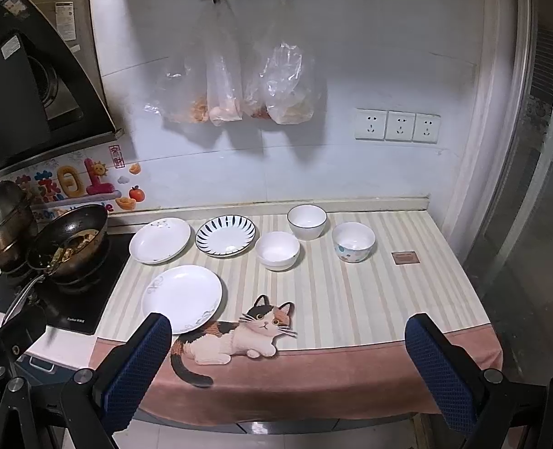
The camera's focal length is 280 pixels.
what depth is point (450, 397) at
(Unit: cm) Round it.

7 centimetres

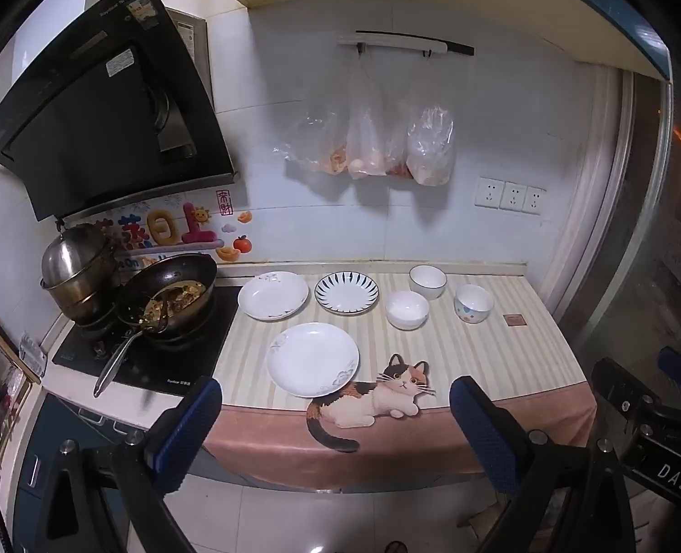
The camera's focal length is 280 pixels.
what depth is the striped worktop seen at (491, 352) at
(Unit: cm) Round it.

63 centimetres

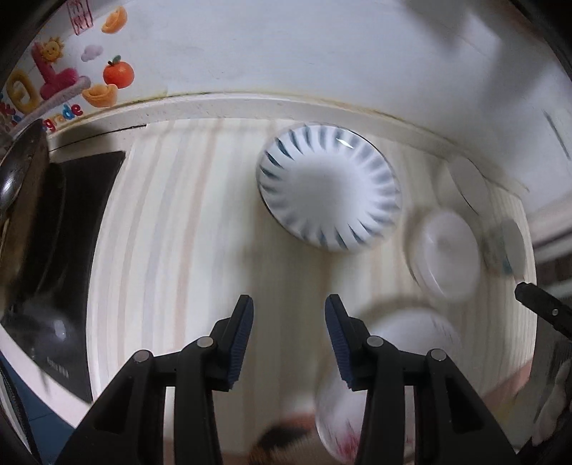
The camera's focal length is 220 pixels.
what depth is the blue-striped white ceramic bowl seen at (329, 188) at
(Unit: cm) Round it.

30 centimetres

